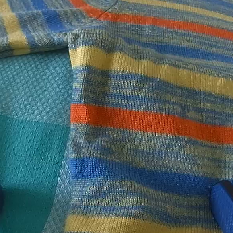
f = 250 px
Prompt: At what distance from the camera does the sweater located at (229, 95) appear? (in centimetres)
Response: 11.9

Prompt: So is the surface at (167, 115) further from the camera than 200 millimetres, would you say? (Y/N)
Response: N

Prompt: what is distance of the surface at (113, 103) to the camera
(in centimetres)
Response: 10.9

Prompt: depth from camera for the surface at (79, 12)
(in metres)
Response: 0.151

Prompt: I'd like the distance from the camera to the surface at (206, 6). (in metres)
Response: 0.175

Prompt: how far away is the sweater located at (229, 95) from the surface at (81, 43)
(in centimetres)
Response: 8.1

